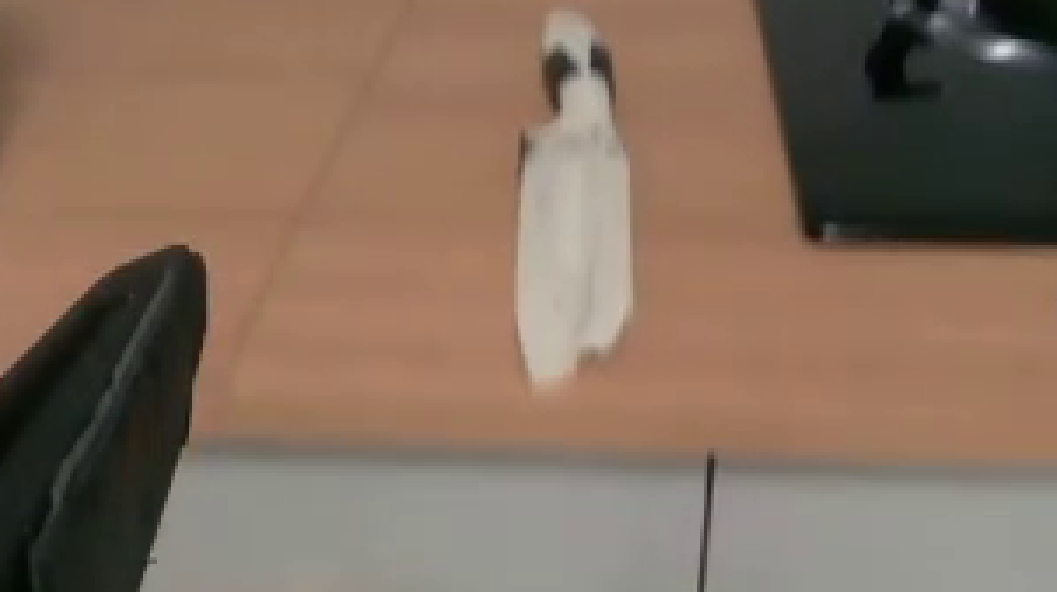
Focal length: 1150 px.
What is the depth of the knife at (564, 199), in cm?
44.0
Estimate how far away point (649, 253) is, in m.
0.42
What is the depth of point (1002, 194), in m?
0.45
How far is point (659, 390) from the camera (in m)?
0.36
